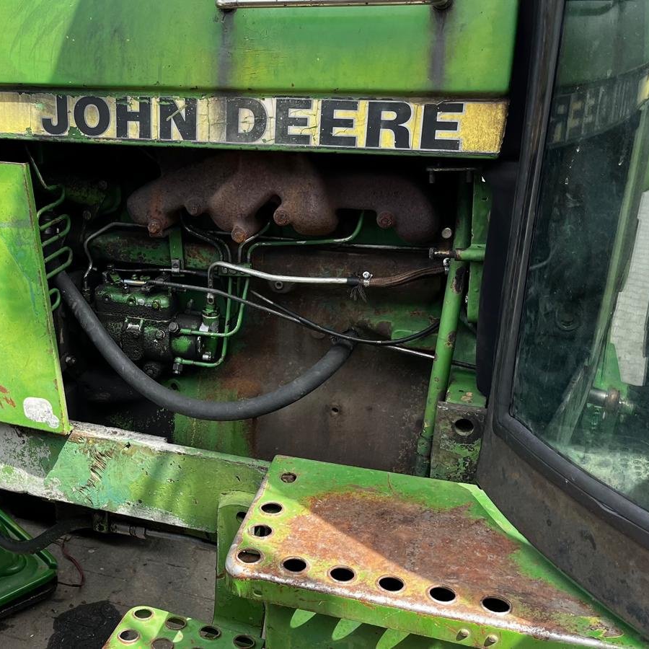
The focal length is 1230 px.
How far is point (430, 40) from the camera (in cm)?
178.3
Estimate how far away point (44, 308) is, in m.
2.134
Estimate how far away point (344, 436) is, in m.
2.245
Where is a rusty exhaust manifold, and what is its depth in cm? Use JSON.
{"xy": [286, 187], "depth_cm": 199.7}
